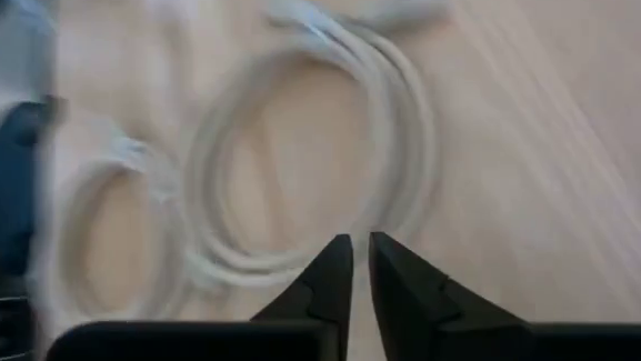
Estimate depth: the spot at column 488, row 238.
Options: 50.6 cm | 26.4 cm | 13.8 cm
13.8 cm
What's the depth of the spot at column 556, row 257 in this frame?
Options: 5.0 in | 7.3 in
5.0 in
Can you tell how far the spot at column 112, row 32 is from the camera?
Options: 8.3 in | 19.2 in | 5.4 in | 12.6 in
12.6 in
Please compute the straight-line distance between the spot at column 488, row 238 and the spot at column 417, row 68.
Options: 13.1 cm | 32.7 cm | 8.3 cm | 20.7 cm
8.3 cm
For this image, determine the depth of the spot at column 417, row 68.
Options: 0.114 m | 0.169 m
0.169 m
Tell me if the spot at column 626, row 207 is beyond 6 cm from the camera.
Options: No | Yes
Yes
